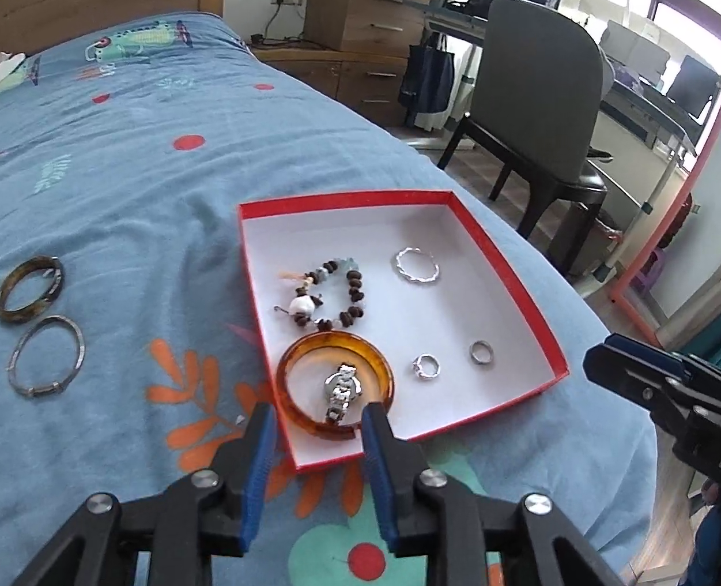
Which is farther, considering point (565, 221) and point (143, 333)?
point (565, 221)

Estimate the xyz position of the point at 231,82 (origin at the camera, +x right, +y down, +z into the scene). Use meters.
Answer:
(-0.259, -0.456, 0.624)

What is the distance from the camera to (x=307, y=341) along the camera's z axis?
9.13 inches

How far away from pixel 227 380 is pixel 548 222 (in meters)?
1.707

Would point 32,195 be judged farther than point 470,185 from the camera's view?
No

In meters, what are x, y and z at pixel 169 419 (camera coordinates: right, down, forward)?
(-0.110, 0.073, 0.175)

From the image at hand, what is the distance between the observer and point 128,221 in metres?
0.281

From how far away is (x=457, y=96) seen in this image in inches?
63.82

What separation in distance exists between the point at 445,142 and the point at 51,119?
1788 mm

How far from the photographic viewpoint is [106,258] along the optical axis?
24.7cm

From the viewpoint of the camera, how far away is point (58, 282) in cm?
21.3

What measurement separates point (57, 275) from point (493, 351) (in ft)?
1.204

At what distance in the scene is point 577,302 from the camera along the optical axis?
1.113 feet

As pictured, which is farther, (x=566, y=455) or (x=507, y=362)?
(x=507, y=362)

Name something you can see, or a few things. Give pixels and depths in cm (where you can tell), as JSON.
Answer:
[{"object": "red box", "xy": [508, 276], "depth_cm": 28.1}, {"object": "bed", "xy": [105, 173], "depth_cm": 33.0}, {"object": "watch", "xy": [340, 386], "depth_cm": 22.0}, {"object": "amber bangle", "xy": [298, 352]}, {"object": "dark bangle", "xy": [30, 289]}]

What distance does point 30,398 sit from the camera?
15.5 cm

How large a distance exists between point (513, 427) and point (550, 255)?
1.312 meters

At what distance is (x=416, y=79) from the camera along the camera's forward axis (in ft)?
4.610
